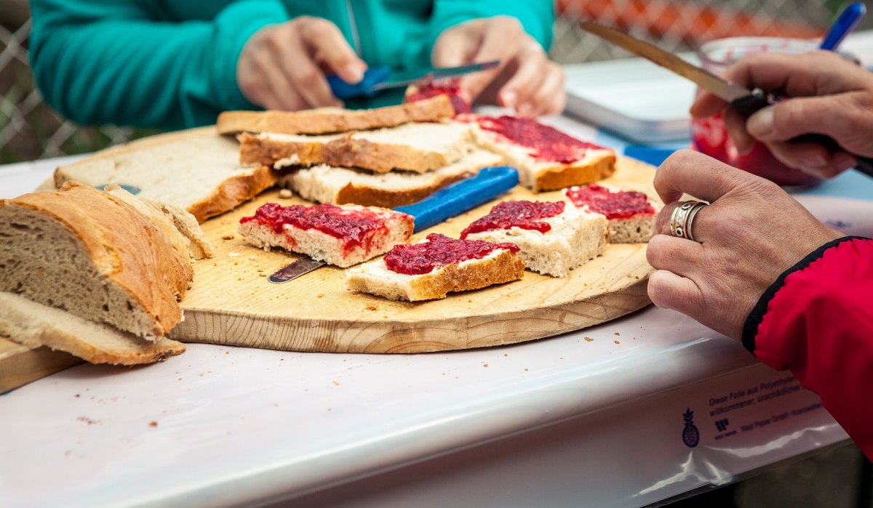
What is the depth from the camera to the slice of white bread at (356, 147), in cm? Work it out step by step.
Edge pixels: (239, 150), (473, 141)
Physical size parallel to the image plane: about 14.2 cm
Apparent size = sqrt((473 - 239)^2 + (150 - 141)^2) = 234 px
Focal length: about 1220 px
Distance from the camera = focal length * physical size / apparent size = 1220 * 14.2 / 234 = 74.0 cm
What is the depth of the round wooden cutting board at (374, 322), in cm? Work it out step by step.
Edge pixels: (193, 263), (648, 304)
Physical size parallel to the image plane: about 22.3 cm
Apparent size = sqrt((648 - 193)^2 + (304 - 263)^2) = 457 px
Distance from the camera = focal length * physical size / apparent size = 1220 * 22.3 / 457 = 59.5 cm
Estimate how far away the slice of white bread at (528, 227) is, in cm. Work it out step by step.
Edge pixels: (460, 237), (608, 224)
Physical size parallel to the image plane: about 7.7 cm
Apparent size = sqrt((608 - 460)^2 + (237 - 224)^2) = 149 px
Distance from the camera = focal length * physical size / apparent size = 1220 * 7.7 / 149 = 63.0 cm
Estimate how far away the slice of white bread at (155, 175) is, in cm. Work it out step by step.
Edge pixels: (54, 174), (277, 179)
Physical size parallel to the image plane: about 13.4 cm
Apparent size = sqrt((277 - 54)^2 + (179 - 174)^2) = 223 px
Distance from the camera = focal length * physical size / apparent size = 1220 * 13.4 / 223 = 73.3 cm
